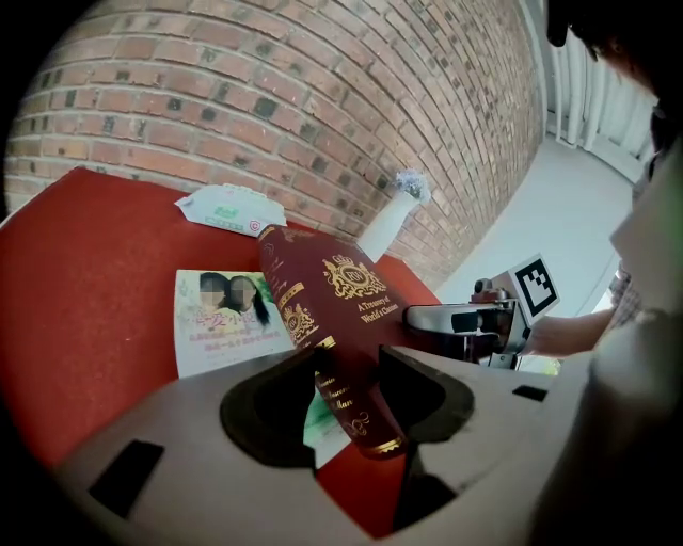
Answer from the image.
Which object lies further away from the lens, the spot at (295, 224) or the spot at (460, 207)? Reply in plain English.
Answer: My answer is the spot at (460, 207).
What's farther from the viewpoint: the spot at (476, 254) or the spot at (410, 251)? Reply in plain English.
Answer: I'd go with the spot at (476, 254).
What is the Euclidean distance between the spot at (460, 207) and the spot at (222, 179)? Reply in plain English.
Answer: Around 39.7 in, point to point.
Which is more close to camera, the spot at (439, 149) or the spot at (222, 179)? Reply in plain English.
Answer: Closer: the spot at (222, 179)
